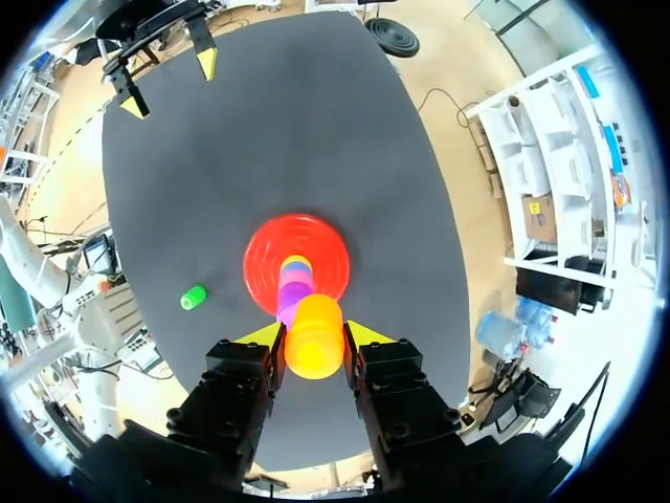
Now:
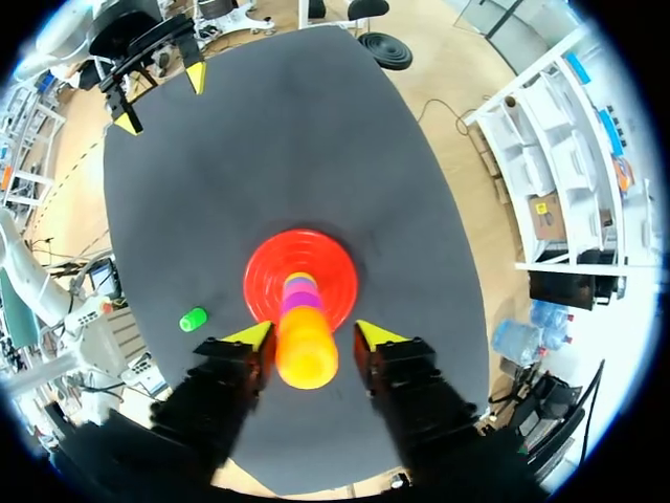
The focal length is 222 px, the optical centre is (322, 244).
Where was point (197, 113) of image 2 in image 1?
[200, 95]
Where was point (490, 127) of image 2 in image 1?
[491, 122]
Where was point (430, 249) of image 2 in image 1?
[421, 240]
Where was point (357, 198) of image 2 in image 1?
[354, 187]
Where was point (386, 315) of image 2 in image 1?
[375, 301]
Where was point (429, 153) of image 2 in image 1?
[427, 148]
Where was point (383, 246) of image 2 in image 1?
[376, 234]
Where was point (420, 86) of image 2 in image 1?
[424, 75]
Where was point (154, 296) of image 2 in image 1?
[153, 275]
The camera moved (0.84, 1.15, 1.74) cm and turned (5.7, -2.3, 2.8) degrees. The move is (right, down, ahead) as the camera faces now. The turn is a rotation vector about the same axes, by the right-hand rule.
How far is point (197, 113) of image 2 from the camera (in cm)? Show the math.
Same point in image 1: (200, 95)
Lens distortion: too large to triangulate
Estimated depth ~ 33.3 cm
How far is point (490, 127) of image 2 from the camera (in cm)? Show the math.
Same point in image 1: (491, 122)
Lens distortion: too large to triangulate
Estimated depth ~ 96.2 cm
